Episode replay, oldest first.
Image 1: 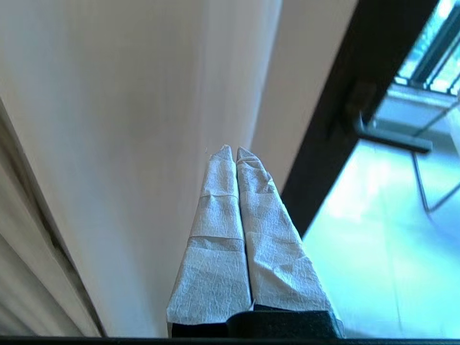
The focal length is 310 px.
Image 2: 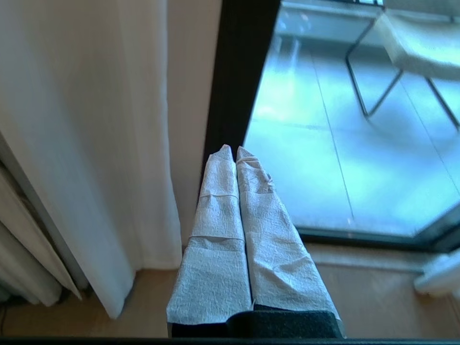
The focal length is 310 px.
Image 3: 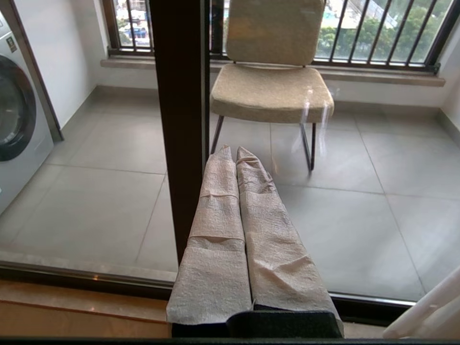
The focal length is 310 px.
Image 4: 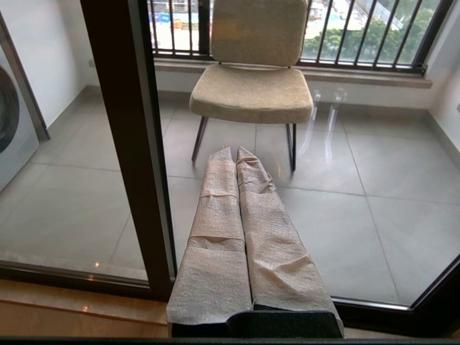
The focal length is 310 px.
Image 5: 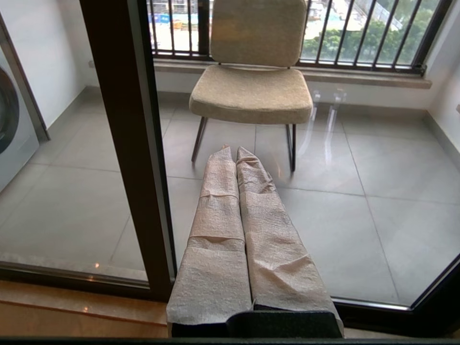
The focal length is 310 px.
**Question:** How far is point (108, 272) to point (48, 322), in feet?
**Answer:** ~1 foot.

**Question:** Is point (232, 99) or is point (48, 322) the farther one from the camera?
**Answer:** Point (232, 99).

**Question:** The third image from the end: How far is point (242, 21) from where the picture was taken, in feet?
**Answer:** ~5 feet.

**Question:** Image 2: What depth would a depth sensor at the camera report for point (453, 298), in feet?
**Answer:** ~4 feet.

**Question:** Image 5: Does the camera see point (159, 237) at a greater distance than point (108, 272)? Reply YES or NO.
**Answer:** NO.

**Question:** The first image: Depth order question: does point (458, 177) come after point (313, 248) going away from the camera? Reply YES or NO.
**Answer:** YES.

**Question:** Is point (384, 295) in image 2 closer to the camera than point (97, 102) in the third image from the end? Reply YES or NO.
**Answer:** YES.

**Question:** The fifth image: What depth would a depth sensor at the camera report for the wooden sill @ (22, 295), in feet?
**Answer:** ~4 feet.

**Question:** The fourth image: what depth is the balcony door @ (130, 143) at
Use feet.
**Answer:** ~2 feet.

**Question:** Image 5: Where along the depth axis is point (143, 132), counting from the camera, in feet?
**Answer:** ~2 feet.

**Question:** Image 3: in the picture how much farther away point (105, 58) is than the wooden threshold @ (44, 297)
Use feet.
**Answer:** ~3 feet.

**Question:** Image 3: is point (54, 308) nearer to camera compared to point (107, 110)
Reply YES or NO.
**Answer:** YES.

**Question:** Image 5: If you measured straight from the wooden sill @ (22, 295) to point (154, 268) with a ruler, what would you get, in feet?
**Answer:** ~2 feet.

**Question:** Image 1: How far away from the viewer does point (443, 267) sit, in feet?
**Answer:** ~5 feet.

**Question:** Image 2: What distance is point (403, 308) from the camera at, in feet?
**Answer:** ~4 feet.

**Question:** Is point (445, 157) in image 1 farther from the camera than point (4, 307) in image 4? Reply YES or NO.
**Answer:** YES.

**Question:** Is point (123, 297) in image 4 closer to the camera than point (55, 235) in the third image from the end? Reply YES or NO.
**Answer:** YES.

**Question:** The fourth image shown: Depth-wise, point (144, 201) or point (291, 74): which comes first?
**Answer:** Point (144, 201).

